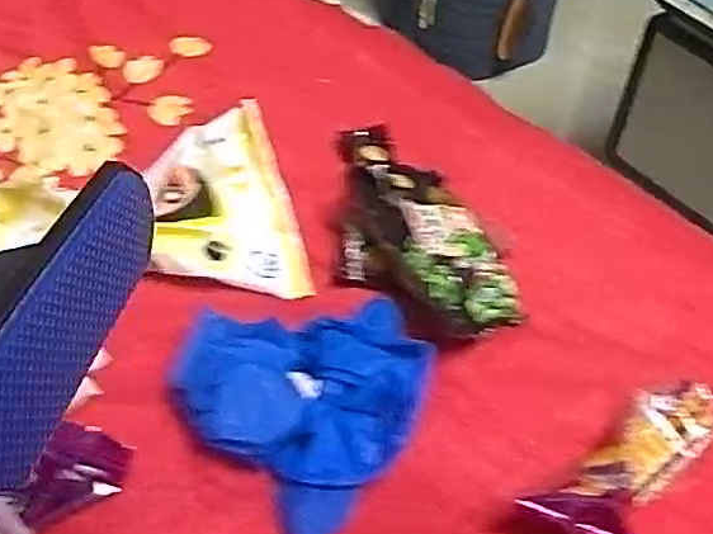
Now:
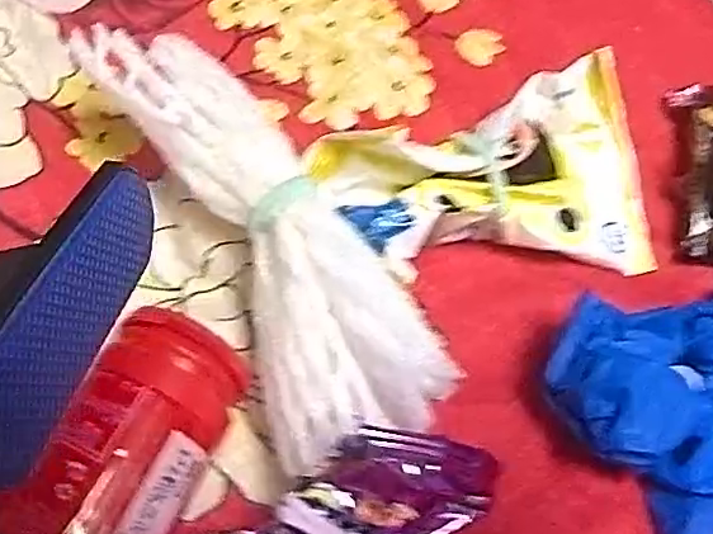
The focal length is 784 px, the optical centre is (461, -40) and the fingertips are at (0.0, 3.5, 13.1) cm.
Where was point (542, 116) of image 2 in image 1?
[198, 163]
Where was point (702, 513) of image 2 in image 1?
[318, 503]
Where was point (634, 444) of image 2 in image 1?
[234, 434]
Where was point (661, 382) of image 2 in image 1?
[260, 381]
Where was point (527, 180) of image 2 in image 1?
[176, 218]
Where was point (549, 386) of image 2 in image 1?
[174, 387]
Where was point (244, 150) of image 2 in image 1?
out of view
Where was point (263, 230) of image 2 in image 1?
out of view
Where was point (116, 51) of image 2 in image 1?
out of view
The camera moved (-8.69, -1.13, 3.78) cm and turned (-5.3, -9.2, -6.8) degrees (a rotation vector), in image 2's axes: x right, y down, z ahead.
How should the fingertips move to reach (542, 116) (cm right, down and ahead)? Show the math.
Same point in image 1: (198, 163)
Lens distortion: too large to triangulate
Estimated depth ≈ 25.6 cm
Right of the camera = (x - centre x) × depth / focal length = (542 - 461) × 25.6 / 784 = 2.6 cm
Down from the camera = (y - centre y) × depth / focal length = (116 - (-40)) × 25.6 / 784 = 5.1 cm
Offset = (right, down, depth) - fingertips = (2.6, 5.1, 25.6) - (0.0, 3.5, 13.1) = (2.6, 1.6, 12.5) cm
Would closing now pinch that exact spot? no
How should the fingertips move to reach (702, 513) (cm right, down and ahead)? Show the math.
Same point in image 1: (318, 503)
Lens distortion: too large to triangulate
Estimated depth ≈ 15.3 cm
Right of the camera ≈ 6.0 cm
Down from the camera ≈ 13.8 cm
Offset = (right, down, depth) - fingertips = (6.0, 13.8, 15.3) - (0.0, 3.5, 13.1) = (6.0, 10.3, 2.2) cm
Would closing now pinch that exact spot? no
